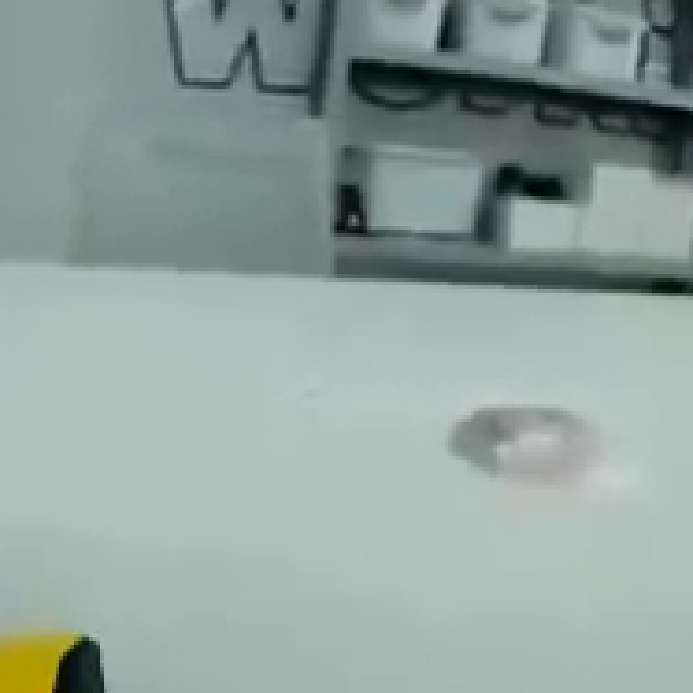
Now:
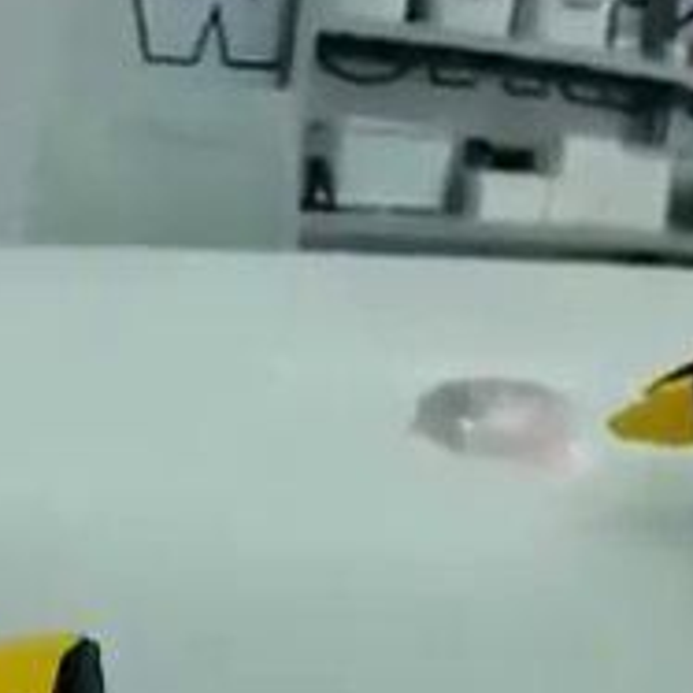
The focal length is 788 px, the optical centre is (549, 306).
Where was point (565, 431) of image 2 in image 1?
[592, 458]
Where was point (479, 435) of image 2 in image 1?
[512, 459]
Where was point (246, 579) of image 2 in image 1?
[299, 587]
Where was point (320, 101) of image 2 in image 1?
[353, 127]
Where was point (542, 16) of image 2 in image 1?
[573, 45]
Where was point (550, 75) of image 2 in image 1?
[580, 105]
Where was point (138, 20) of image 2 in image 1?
[173, 43]
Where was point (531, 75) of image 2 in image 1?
[562, 104]
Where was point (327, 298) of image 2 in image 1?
[364, 324]
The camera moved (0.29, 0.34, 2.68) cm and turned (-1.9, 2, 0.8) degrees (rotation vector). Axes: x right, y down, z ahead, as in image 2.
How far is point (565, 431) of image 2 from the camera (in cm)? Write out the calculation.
Same point in image 1: (592, 458)
Lens distortion: small
Corrected for the turn = (592, 458) rotated by (1.9, -2, -0.8) degrees = (566, 430)
Parallax in x = 566 - 565 = 1 px, too small to triangulate
Depth: about 43.8 cm
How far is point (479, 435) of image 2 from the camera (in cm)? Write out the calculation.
Same point in image 1: (512, 459)
Lens distortion: small
Corrected for the turn = (512, 459) rotated by (1.9, -2, -0.8) degrees = (487, 433)
Parallax in x = 487 - 479 = 8 px, too small to triangulate
Depth: about 41.4 cm
